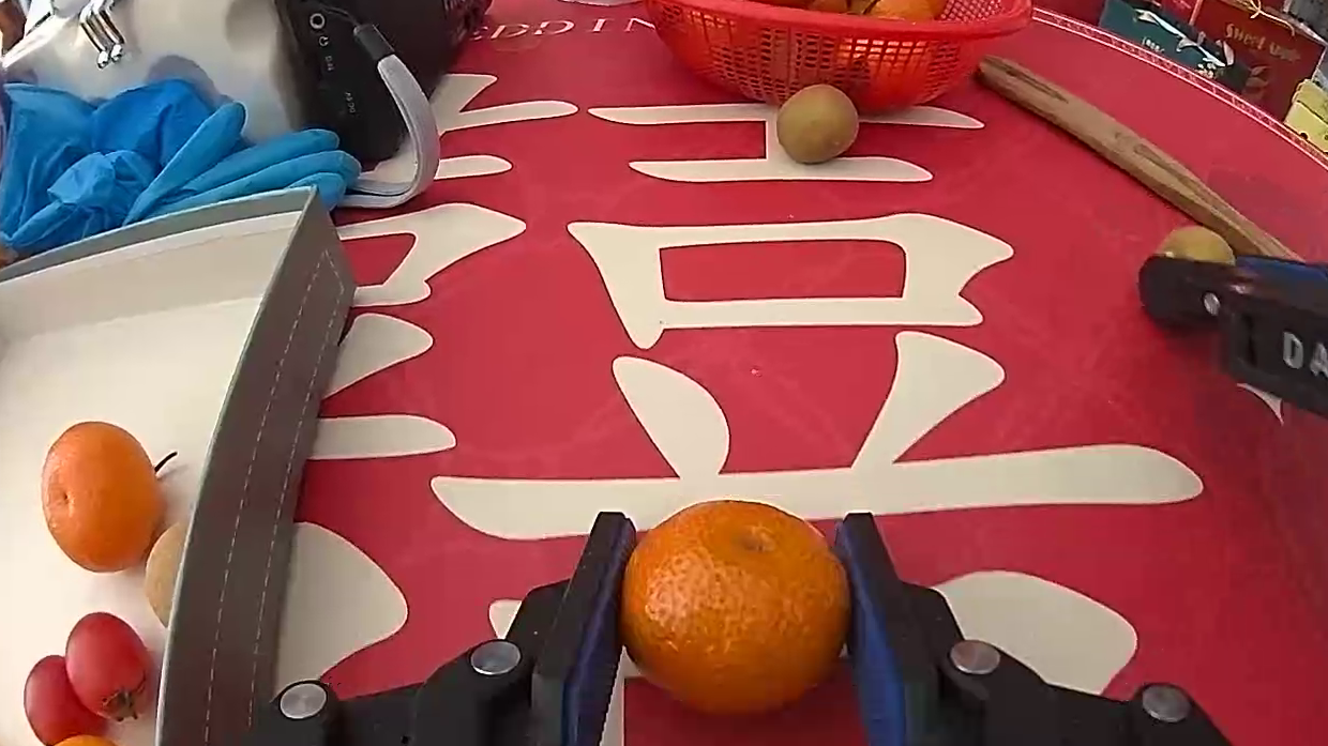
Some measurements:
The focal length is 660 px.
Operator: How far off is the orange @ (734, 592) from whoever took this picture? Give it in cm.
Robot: 8.8 cm
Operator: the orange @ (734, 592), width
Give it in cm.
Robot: 3.5 cm
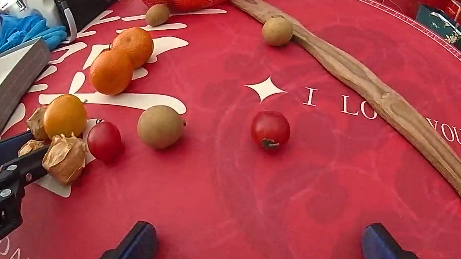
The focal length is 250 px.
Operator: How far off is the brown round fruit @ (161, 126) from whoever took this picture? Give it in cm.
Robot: 12.9 cm
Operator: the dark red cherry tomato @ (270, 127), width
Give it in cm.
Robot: 2.1 cm
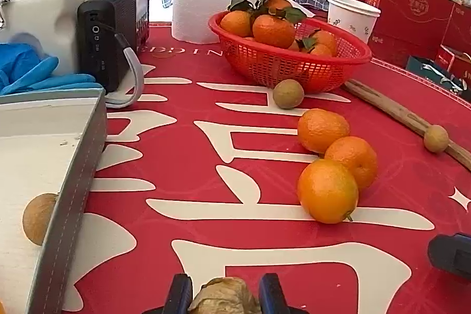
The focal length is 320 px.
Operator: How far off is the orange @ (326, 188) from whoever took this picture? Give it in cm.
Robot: 16.5 cm
